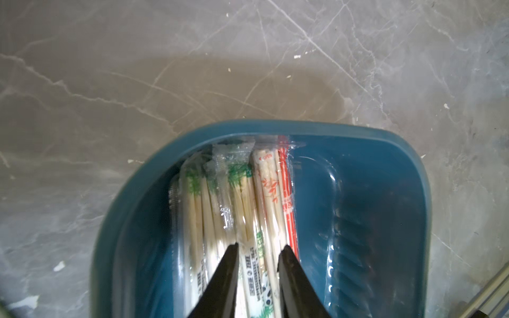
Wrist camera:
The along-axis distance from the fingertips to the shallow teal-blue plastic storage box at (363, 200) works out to 0.044 m.
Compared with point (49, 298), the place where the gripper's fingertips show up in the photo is higher.
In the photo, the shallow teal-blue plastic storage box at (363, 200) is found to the right of the gripper.
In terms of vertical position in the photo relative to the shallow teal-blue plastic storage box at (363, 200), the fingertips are further down.
